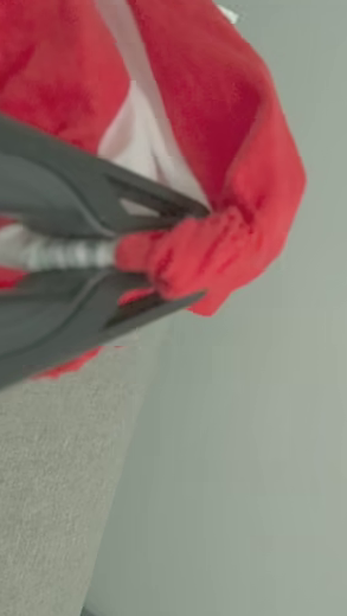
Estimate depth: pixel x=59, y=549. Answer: 37.6 cm
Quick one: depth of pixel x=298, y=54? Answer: 58.1 cm
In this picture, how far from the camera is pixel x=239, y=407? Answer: 60.1 cm
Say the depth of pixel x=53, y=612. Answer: 38.6 cm
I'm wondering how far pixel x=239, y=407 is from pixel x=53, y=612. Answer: 27.1 cm
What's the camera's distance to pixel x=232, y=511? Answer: 60.6 cm
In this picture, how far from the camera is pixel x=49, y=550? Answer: 36.7 cm
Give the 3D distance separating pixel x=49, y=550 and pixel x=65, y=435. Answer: 7.2 cm
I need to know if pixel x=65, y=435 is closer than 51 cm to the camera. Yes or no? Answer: yes
